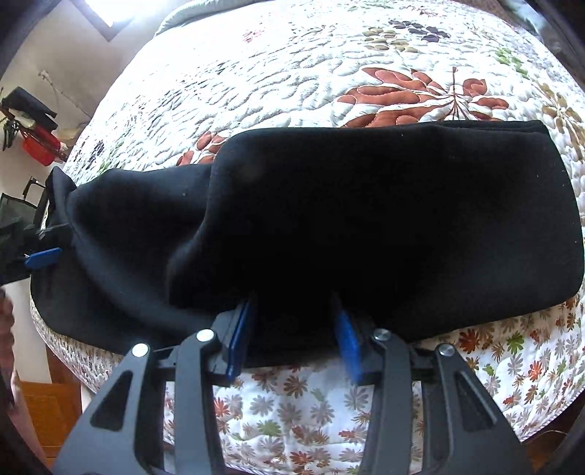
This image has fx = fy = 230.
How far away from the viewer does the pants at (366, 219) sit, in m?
about 0.093 m

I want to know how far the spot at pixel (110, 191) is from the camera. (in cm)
about 11.4 cm

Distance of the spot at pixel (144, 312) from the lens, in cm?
about 12.0 cm

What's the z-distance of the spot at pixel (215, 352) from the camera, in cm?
about 7.0 cm

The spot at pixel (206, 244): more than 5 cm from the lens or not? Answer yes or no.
yes

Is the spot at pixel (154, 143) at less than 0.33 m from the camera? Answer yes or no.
yes

